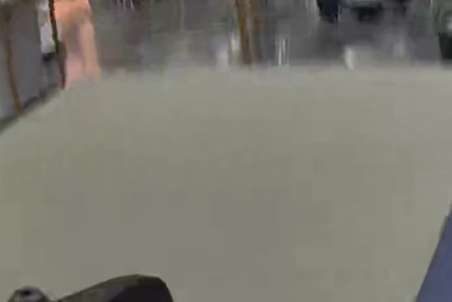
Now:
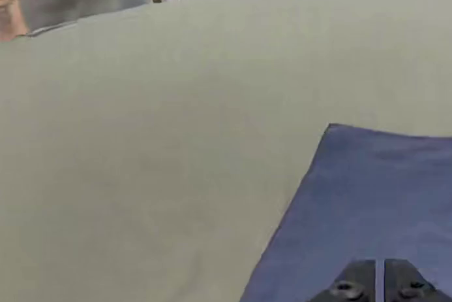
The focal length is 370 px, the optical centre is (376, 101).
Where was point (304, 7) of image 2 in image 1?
[406, 93]
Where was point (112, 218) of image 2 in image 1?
[279, 265]
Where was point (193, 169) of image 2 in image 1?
[345, 233]
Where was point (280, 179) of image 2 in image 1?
[418, 247]
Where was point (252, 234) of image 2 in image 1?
[403, 287]
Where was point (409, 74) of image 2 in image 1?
out of view
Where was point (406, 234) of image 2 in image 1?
out of view
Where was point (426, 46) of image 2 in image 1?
out of view
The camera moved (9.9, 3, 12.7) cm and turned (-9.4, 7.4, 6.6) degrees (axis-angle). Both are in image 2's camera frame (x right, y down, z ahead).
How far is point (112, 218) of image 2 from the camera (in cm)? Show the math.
Same point in image 1: (279, 265)
Lens distortion: too large to triangulate
Depth by eye ≈ 27.4 cm
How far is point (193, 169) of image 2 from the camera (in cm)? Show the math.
Same point in image 1: (345, 233)
Lens distortion: too large to triangulate
Depth by eye ≈ 33.6 cm
